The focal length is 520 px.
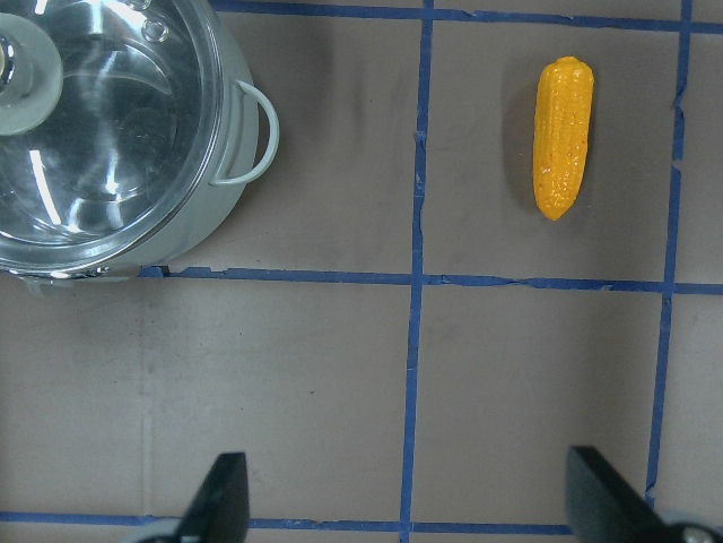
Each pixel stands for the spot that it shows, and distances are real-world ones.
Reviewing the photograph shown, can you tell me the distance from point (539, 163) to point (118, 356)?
419 mm

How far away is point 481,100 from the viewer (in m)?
0.474

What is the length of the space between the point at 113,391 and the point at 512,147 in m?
0.432

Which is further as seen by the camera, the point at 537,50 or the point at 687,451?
the point at 687,451

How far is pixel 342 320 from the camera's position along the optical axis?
1.593 ft

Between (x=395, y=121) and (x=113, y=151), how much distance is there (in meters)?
0.236

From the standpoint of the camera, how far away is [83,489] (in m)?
0.491

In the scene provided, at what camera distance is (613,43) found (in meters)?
0.472

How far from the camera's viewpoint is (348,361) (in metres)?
0.488

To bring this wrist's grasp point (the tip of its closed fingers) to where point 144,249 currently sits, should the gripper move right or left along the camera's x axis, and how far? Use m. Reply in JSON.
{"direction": "left", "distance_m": 0.169}

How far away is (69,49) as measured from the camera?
1.217 ft

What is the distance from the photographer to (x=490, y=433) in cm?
49.6

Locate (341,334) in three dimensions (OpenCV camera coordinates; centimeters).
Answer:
(-2.5, 6.2, 48.6)

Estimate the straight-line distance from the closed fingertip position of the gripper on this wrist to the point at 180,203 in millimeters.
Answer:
255

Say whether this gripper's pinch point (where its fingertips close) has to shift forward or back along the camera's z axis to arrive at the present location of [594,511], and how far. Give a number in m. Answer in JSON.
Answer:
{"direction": "back", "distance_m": 0.033}

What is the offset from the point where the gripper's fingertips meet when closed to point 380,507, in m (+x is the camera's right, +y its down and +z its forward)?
(0.000, 0.169, 0.339)

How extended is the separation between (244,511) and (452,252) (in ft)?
1.206

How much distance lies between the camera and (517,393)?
494 mm

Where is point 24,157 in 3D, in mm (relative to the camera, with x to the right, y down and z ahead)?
(-240, -77, 362)

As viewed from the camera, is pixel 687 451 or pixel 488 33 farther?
pixel 687 451

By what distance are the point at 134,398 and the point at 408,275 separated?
279 millimetres

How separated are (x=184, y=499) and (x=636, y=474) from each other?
1.422 feet

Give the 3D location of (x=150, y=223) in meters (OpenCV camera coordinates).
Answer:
(-0.145, -0.030, 0.348)

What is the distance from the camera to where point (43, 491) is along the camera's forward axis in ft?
1.608
